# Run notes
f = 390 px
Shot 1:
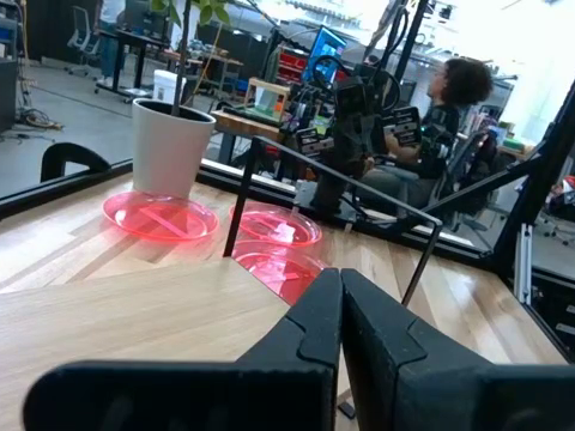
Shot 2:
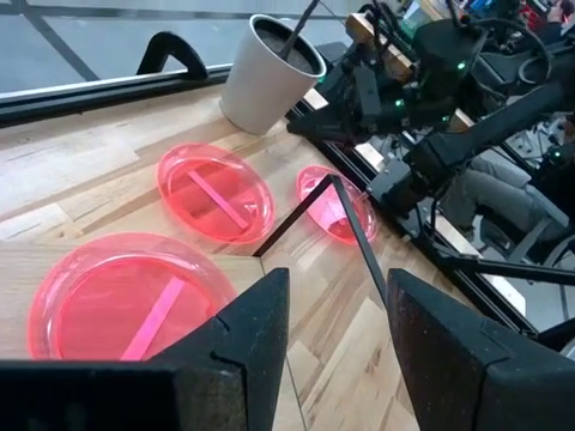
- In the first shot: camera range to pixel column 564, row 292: 0.75 m
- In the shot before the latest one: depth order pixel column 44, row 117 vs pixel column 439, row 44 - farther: pixel column 439, row 44
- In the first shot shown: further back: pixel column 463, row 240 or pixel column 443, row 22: pixel column 443, row 22
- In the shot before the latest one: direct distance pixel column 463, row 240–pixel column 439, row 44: 4.49 m
